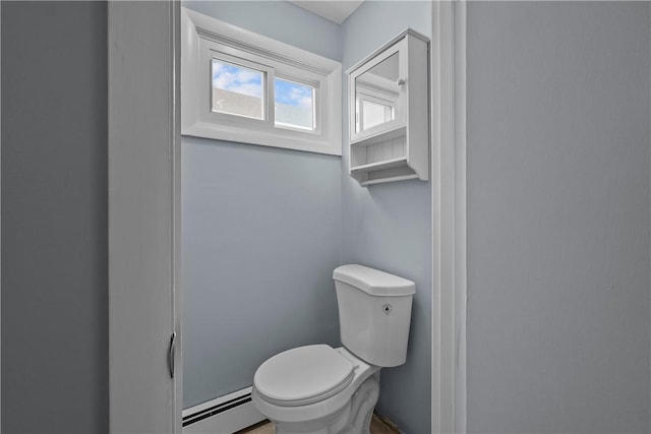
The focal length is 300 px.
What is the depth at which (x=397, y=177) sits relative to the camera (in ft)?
4.53

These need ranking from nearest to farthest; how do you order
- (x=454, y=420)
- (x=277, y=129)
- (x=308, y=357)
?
(x=454, y=420), (x=308, y=357), (x=277, y=129)

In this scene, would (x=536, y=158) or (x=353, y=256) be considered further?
(x=353, y=256)

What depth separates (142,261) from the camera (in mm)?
387

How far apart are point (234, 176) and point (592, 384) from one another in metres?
1.42

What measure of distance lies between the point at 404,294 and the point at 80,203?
1.17 m

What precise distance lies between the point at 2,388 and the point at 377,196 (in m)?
1.41

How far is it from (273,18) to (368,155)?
866 mm

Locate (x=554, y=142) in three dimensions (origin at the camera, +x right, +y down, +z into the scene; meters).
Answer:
(0.44, -0.14, 0.58)

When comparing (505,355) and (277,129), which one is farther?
(277,129)

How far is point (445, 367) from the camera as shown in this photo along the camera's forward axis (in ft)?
2.73

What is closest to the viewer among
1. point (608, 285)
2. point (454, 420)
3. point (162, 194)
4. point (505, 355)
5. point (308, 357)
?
point (162, 194)

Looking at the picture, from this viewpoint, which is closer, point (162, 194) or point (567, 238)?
point (162, 194)

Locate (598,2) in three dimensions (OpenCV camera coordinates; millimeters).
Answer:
(472, -371, 525)

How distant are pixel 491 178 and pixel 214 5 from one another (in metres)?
1.47

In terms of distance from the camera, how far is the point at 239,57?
156cm

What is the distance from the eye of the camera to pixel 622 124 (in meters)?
0.50

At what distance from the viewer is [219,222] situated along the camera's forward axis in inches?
57.3

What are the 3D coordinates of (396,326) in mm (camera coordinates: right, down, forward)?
(304, 472, 1306)

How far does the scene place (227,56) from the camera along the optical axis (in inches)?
60.4

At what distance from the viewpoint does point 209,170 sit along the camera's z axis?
56.4 inches

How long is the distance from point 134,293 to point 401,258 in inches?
47.3

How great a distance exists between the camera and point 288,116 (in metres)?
1.75
